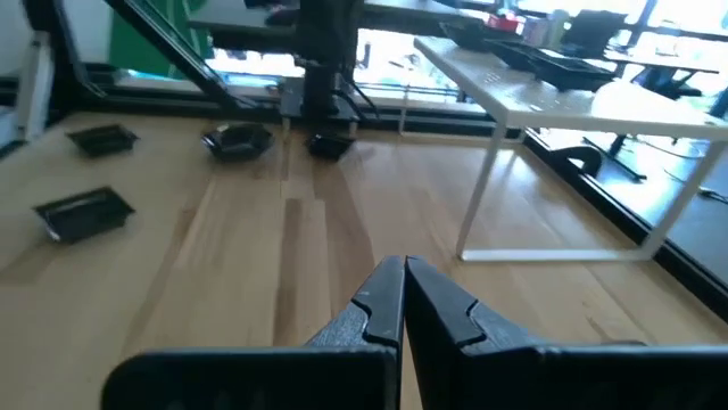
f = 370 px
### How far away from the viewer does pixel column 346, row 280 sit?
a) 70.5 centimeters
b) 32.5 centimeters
b

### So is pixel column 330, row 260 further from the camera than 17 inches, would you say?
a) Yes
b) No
b

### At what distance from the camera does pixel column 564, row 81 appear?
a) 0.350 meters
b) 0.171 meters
a

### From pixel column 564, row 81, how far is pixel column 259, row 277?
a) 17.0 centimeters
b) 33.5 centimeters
b

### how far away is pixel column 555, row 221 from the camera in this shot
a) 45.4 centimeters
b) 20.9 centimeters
a

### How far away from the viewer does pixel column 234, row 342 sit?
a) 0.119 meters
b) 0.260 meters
b

